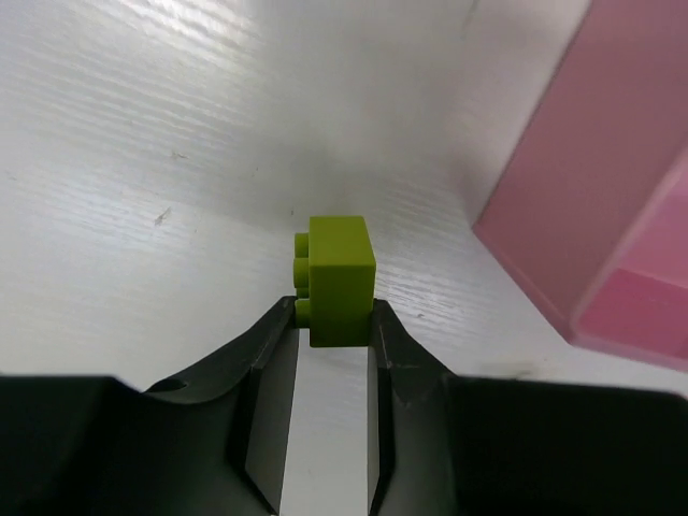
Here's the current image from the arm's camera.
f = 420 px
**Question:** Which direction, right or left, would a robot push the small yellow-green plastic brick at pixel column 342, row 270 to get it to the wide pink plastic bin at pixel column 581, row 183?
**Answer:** Right

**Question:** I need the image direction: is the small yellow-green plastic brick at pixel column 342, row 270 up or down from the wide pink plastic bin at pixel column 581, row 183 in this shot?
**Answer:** Down

